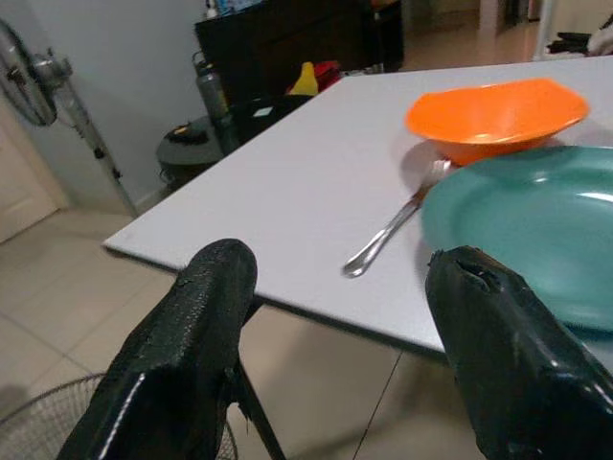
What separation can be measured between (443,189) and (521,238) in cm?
8.0

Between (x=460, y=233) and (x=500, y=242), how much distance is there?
32mm

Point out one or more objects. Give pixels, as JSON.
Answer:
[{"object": "bottle", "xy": [208, 90]}]

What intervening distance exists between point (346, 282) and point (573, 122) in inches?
10.15

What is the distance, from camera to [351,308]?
31.0cm

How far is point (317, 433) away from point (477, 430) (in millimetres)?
913

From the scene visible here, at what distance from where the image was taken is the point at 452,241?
0.313m

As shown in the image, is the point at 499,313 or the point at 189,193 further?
the point at 189,193

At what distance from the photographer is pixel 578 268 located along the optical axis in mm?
284

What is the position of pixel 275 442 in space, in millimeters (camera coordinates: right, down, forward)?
(-69, 427, 781)

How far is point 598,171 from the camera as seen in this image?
1.137 feet

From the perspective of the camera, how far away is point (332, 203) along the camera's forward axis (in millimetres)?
440

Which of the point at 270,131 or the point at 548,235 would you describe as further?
the point at 270,131

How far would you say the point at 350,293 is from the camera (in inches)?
12.69

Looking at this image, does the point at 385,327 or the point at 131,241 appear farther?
the point at 131,241

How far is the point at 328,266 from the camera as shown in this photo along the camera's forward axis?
1.164 feet

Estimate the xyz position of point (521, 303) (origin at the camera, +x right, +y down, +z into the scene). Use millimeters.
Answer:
(37, 13, 69)

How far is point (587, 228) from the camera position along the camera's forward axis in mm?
311
